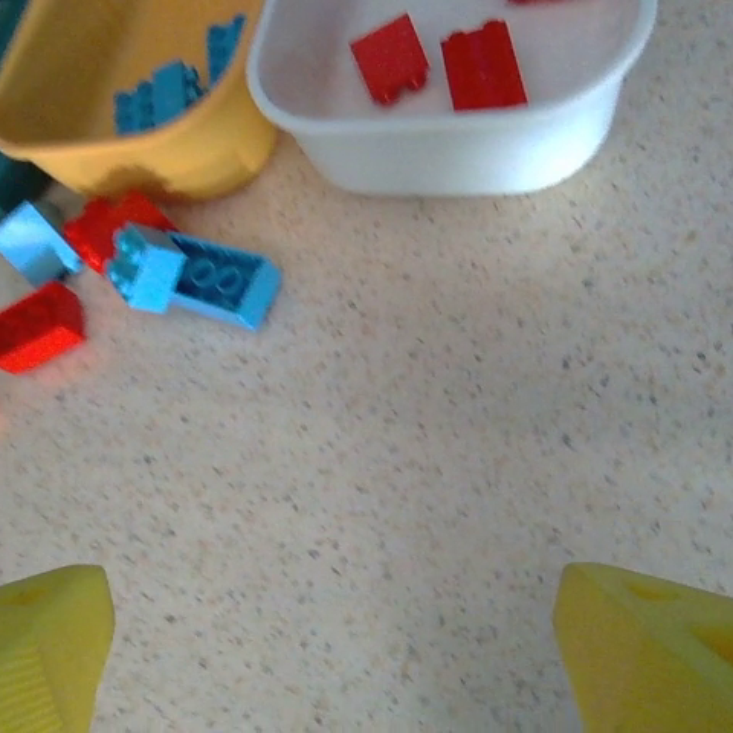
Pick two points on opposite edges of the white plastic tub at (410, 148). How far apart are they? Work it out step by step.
Real span ~ 14.5 cm
Opposite edges: (254, 97), (617, 97)
Apparent span = 617 - 254 = 363 px
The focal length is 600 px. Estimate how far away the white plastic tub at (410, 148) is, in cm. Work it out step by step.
Depth = focal length * real span / apparent span = 600 * 14.5 / 363 = 24.0 cm
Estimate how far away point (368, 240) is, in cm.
29.2
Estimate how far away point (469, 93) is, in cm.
27.4
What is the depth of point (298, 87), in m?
0.299
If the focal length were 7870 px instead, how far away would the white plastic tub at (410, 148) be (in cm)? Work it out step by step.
Depth = focal length * real span / apparent span = 7870 * 14.5 / 363 = 314.4 cm
